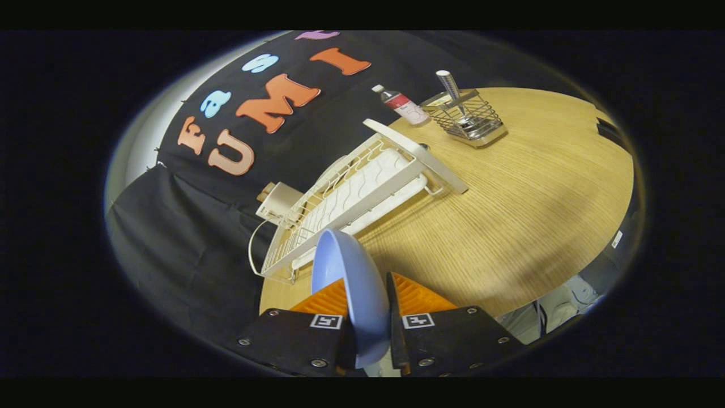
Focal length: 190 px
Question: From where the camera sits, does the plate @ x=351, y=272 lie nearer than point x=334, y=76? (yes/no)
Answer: yes

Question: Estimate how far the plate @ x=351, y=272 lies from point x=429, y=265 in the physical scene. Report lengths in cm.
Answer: approx. 10.9 centimeters

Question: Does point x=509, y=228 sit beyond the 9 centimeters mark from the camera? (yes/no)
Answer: yes

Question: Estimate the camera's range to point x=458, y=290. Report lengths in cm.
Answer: approx. 13.4 centimeters

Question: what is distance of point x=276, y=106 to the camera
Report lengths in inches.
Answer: approx. 23.9 inches

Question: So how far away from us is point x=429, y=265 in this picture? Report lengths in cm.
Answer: approx. 18.0 centimeters

